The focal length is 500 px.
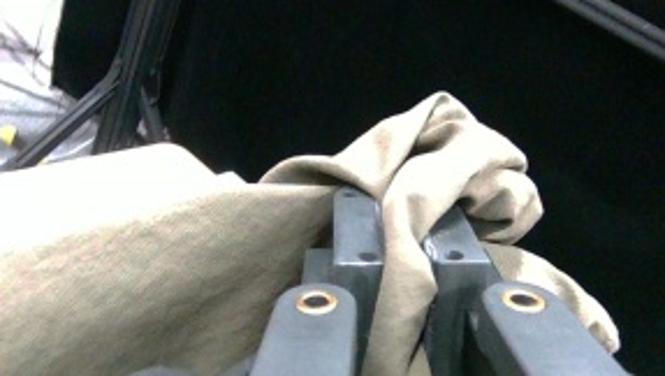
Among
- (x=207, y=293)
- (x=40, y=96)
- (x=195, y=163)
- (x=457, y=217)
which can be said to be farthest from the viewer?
(x=40, y=96)

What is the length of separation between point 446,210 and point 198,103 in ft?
4.587

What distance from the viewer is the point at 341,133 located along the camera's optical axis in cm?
123.1

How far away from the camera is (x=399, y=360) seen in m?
0.088

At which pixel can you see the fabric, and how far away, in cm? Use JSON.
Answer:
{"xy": [402, 256], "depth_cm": 9.0}

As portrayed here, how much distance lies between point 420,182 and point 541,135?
3.308 feet

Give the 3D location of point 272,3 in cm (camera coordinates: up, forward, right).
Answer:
(44.7, 122.0, -14.5)

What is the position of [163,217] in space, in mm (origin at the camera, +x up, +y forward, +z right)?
(-7, 129, -43)

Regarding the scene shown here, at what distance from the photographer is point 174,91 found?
145.7 cm

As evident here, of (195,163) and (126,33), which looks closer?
(195,163)

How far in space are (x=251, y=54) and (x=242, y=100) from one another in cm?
12.6

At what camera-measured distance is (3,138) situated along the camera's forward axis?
1.503m

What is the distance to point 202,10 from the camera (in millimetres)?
1321

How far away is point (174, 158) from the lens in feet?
2.049

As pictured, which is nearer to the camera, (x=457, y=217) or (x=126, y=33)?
(x=457, y=217)

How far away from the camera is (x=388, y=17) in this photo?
3.608ft

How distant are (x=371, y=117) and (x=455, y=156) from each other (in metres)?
1.070

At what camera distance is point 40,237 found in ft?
0.396
